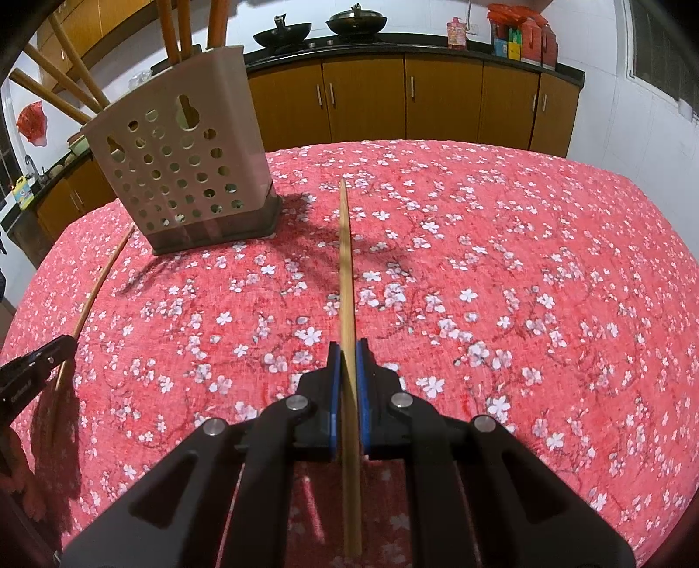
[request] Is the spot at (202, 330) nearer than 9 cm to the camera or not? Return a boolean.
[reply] false
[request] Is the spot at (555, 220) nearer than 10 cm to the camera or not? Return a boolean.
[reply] false
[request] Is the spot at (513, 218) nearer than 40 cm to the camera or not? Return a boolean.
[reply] true
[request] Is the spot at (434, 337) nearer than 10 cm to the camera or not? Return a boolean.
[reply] false
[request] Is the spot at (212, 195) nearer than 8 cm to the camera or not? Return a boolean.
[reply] false
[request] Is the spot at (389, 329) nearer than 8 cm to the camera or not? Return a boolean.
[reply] false
